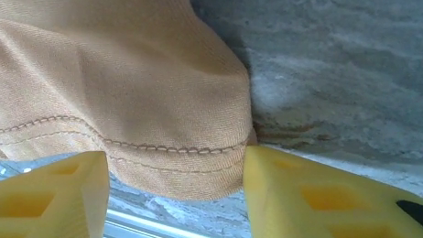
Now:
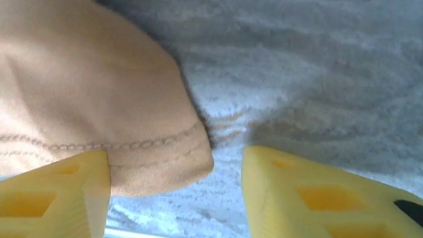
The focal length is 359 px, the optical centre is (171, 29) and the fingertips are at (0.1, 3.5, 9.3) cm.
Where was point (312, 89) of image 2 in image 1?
[396, 110]
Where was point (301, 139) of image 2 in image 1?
[370, 157]
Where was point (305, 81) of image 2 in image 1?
[390, 102]
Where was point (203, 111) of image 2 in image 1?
[273, 119]
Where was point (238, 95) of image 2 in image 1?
[314, 108]
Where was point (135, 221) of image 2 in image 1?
[173, 215]
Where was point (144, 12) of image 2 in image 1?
[235, 19]
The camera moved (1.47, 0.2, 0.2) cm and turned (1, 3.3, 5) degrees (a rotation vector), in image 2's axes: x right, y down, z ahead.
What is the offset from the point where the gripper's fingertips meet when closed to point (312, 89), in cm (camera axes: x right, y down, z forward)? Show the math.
In image 1: (396, 110)
Lens distortion: small
Corrected for the turn = (396, 110) rotated by (-1, -3.3, -5) degrees = (375, 95)
Disparity in x = 375 - 312 = 63 px
Pixels from centre = 375 - 171 = 204 px
Depth = (focal length * move right - pixels from centre * move ahead) / disparity = (359 * 1.47 - 204 * 0.2) / 63 = (527.73 - 40.8) / 63 = 486.93 / 63 = 7.7 cm
Right of the camera = (x - centre x) * depth / focal length = (312 - 171) * 7.7 / 359 = 3.0 cm
Down from the camera = (y - centre y) * depth / focal length = (89 - 29) * 7.7 / 359 = 1.3 cm
Offset = (right, down, depth) - fingertips = (3.0, 1.3, 7.7) - (0.1, 3.5, 9.3) = (2.9, -2.2, -1.6) cm
Between the fingers? no
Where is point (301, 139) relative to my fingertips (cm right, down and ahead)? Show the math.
In image 1: (370, 157)
Lens distortion: small
Corrected for the turn = (370, 157) rotated by (-1, -3.3, -5) degrees = (355, 144)
Disparity in x = 355 - 301 = 54 px
Pixels from centre = 355 - 171 = 184 px
Depth = (focal length * move right - pixels from centre * move ahead) / disparity = (359 * 1.47 - 184 * 0.2) / 54 = (527.73 - 36.8) / 54 = 490.93 / 54 = 9.1 cm
Right of the camera = (x - centre x) * depth / focal length = (301 - 171) * 9.1 / 359 = 3.3 cm
Down from the camera = (y - centre y) * depth / focal length = (139 - 29) * 9.1 / 359 = 2.8 cm
Offset = (right, down, depth) - fingertips = (3.3, 2.8, 9.1) - (0.1, 3.5, 9.3) = (3.2, -0.7, -0.2) cm
Between the fingers? maybe
